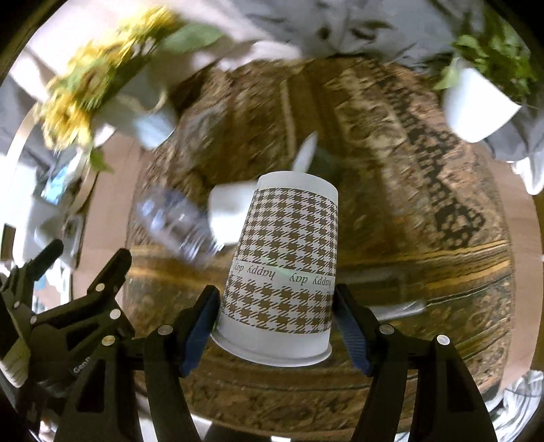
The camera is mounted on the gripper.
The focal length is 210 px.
**Question:** Depth reading at point column 429, row 95?
**Answer:** 264 millimeters

**Question:** Estimate how far from the lens the brown-and-white houndstooth paper cup at pixel column 284, row 269 is. If it isn't there, say "n/a".
**Answer:** 91 millimeters

**Question:** Point column 253, row 346 or the patterned cloth at pixel column 391, row 153: which one is farther away from the camera? If it isn't there, say "n/a".
**Answer:** The patterned cloth at pixel column 391, row 153

**Question:** What's the depth of point column 372, row 239 in this frame?
**Answer:** 235 millimeters

